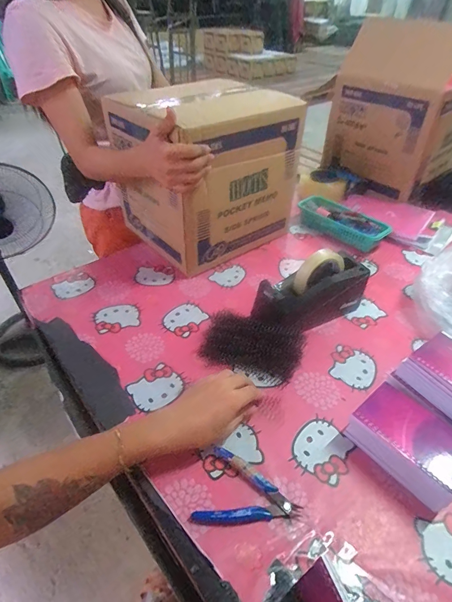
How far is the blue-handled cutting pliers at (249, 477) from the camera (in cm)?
42.5
